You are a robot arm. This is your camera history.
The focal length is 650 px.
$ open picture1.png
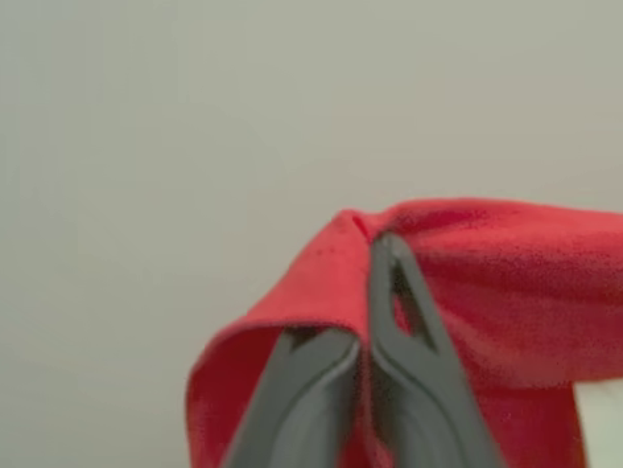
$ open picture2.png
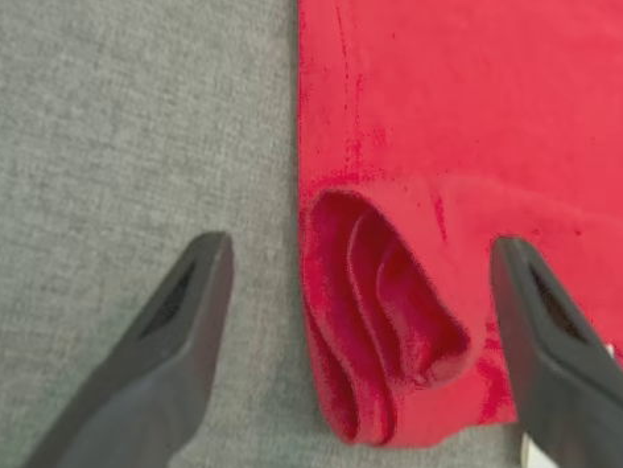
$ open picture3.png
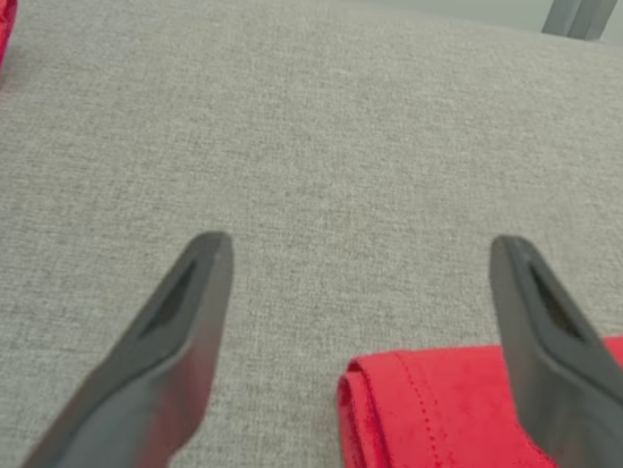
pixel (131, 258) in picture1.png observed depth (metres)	0.363
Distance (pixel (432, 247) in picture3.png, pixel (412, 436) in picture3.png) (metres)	0.084
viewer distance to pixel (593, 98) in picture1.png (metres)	0.366
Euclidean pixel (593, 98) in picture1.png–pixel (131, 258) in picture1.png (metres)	0.279
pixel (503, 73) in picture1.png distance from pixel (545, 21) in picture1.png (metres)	0.037
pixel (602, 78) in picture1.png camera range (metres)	0.365
